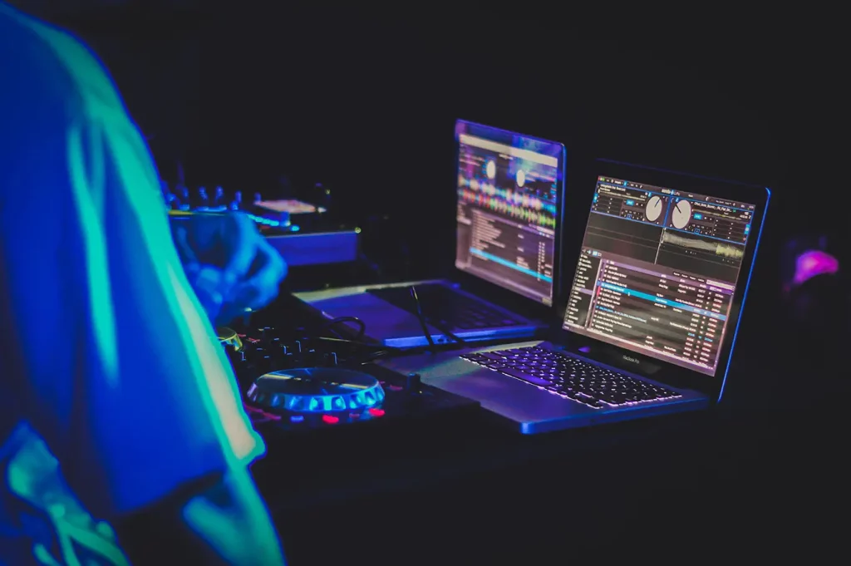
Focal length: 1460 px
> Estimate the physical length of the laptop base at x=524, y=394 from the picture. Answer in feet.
roughly 1.0 feet
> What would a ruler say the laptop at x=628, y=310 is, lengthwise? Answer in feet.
roughly 1.1 feet
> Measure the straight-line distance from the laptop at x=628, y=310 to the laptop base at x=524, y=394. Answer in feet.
roughly 0.5 feet
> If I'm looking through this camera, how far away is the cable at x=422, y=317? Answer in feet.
roughly 5.1 feet
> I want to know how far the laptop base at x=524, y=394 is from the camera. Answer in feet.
roughly 4.6 feet
